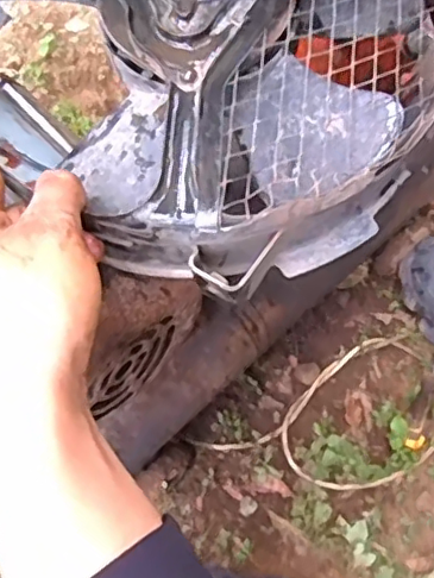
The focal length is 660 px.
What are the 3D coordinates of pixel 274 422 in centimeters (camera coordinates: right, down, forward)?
(7.3, 16.3, 84.3)

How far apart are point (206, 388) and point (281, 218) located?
0.36 m

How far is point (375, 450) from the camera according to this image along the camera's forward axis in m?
0.81

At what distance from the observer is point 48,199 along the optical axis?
302mm

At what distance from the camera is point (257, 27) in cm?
33.9

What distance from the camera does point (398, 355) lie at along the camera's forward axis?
0.86m

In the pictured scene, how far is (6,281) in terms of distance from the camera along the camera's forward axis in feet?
0.91

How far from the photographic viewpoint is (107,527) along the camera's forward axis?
25.4 centimetres

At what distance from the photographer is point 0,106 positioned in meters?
0.45

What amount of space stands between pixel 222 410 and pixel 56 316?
0.59 m

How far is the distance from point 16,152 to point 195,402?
0.33 metres

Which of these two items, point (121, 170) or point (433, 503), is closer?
point (121, 170)

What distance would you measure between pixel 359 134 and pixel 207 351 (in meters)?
0.33

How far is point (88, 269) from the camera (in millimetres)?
290

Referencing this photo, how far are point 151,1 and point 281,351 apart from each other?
22.91 inches

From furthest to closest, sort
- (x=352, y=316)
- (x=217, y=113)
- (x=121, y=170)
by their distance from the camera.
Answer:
(x=352, y=316) → (x=121, y=170) → (x=217, y=113)

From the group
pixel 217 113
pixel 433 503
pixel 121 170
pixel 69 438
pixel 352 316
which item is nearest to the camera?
pixel 69 438

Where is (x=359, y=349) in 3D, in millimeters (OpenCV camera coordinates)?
(185, 76, 854)

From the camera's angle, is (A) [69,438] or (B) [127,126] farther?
(B) [127,126]

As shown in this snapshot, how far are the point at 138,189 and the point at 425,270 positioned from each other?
57.2cm

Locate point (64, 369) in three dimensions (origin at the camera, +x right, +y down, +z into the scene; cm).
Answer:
(-5.8, 3.0, 26.9)

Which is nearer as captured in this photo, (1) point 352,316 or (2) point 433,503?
(2) point 433,503

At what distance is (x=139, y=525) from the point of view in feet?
0.87
